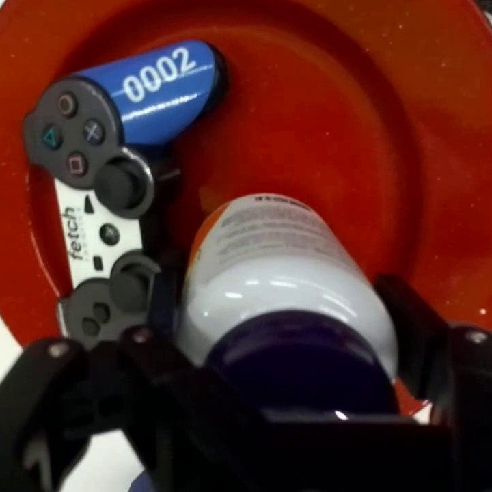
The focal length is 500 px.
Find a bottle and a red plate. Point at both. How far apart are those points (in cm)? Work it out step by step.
Bottle: at (286, 326), depth ≈ 12.3 cm
Red plate: at (368, 121), depth ≈ 20.2 cm
Difference across the image ≈ 8.5 cm
Depth difference = 20.2 - 12.3 = 7.9 cm
Straight-line distance = √(difference across the image² + depth difference²) = √(8.5² + 7.9²) = 11.6 cm
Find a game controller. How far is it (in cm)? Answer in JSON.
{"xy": [111, 113], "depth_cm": 17.4}
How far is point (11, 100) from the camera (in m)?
0.21
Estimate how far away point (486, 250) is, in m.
0.19
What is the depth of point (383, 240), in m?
0.21
